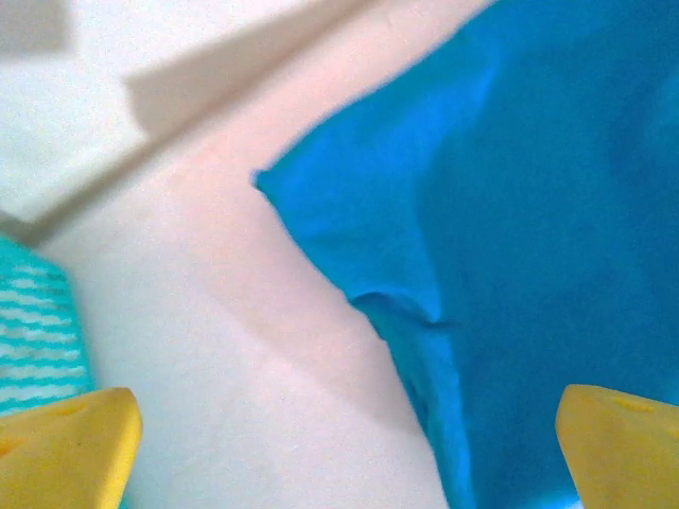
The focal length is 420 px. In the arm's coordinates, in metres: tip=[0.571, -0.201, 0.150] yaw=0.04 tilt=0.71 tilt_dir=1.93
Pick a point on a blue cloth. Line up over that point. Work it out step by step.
Blue cloth: at (529, 211)
Where the gripper would land: (409, 374)
Gap right in the image ~ 0.061 m
Gap up in the image ~ 0.076 m
Image right, in the arm's axes = (cos(yaw), sin(yaw)) = (cos(0.04), sin(0.04)) = (0.999, 0.040)
Image up, in the arm's axes = (-sin(yaw), cos(yaw)) = (-0.040, 0.999)
Move = gap right * image right + gap up * image up = 0.061 * (0.999, 0.040) + 0.076 * (-0.040, 0.999) = (0.058, 0.078) m
Target = tip + move = (0.571, -0.201) + (0.058, 0.078) = (0.629, -0.123) m
Length of the move = sqrt(0.058**2 + 0.078**2) = 0.097 m
Already lined up (within 0.02 m)? 0.097 >= 0.02, so no
